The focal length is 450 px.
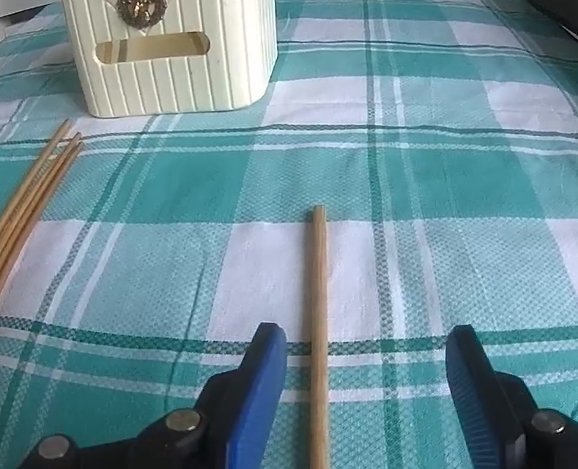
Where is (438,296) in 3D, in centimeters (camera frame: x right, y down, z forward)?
(6.9, 2.9, 19.9)

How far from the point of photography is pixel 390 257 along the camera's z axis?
0.726 feet

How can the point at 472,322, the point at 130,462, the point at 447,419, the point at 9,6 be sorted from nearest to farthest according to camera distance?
the point at 130,462, the point at 447,419, the point at 472,322, the point at 9,6

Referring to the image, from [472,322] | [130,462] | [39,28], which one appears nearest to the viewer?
[130,462]

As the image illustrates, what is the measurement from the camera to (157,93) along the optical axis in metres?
0.331

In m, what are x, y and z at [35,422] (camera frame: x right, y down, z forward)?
(-0.117, 0.083, 0.166)

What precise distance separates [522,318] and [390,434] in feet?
0.273

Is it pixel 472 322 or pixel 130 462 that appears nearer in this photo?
pixel 130 462

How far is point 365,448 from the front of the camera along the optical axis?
0.505ft

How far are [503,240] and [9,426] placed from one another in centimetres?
26.5

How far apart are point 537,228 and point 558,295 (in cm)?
4.9

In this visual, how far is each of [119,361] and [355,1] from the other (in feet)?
1.726

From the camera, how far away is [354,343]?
188 mm

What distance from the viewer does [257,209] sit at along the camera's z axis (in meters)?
0.254

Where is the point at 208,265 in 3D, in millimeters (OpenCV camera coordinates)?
(-41, 16, 227)

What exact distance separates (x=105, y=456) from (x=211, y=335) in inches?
5.00

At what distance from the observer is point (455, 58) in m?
0.387

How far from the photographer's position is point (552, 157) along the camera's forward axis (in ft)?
0.888

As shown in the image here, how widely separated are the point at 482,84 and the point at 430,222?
0.616 ft

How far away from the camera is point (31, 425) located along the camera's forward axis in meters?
0.165

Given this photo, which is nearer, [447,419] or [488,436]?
[488,436]

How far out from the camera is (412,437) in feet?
0.507

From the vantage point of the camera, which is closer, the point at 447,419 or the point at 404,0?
the point at 447,419
